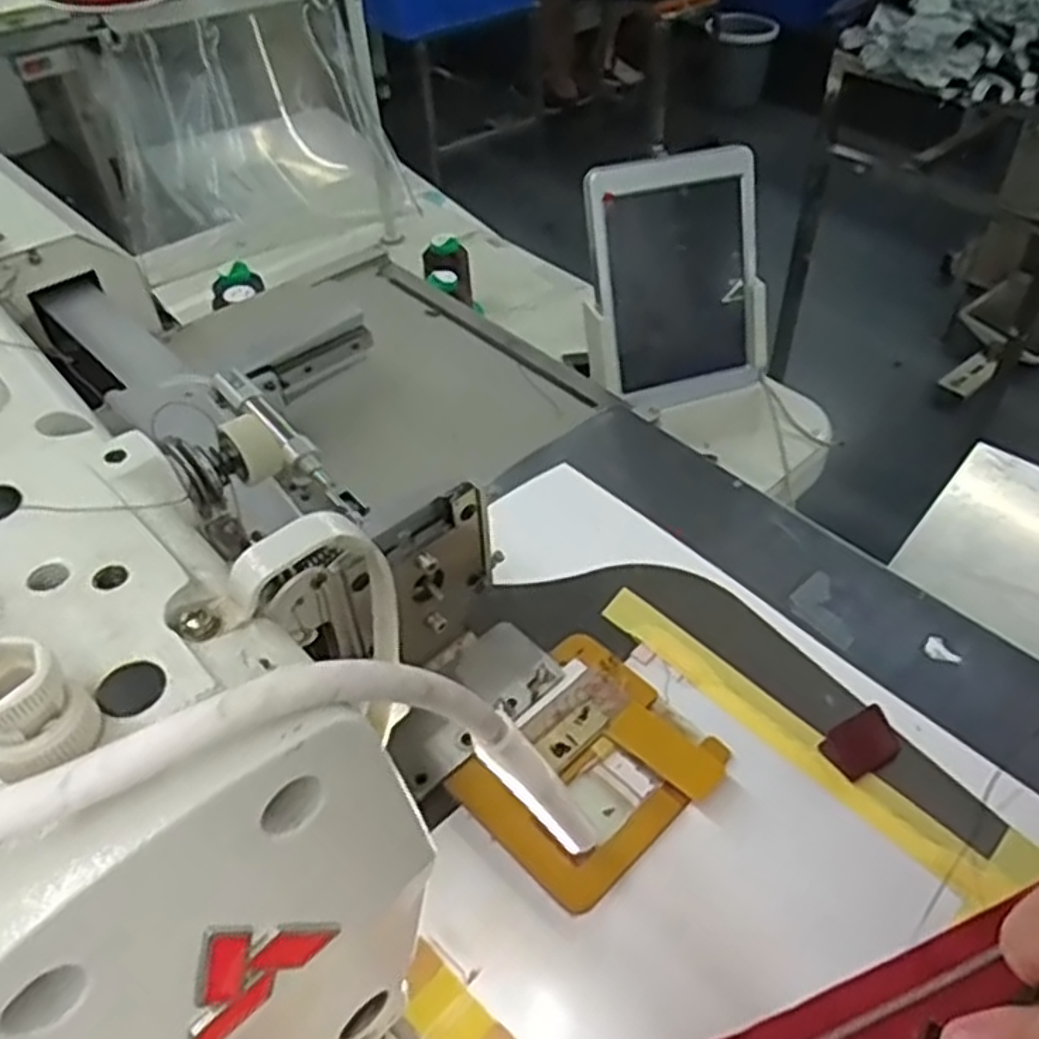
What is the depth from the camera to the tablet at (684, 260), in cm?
75.0
